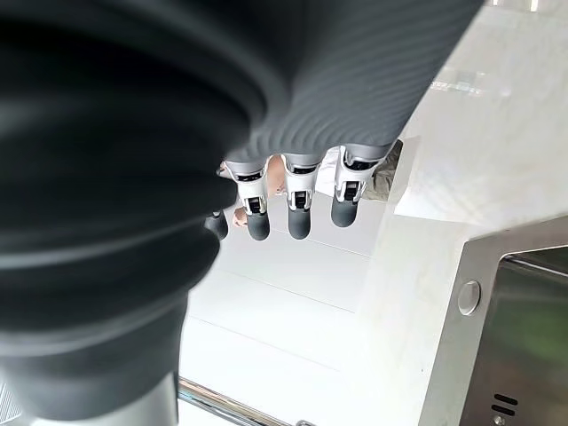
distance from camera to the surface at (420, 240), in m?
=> 0.47 m
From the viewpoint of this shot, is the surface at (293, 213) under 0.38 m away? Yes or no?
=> Yes
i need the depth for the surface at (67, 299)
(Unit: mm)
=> 53 mm
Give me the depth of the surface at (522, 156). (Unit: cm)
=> 27 cm
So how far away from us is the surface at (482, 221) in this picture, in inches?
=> 12 in
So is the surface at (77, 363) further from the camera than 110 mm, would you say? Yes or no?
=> No
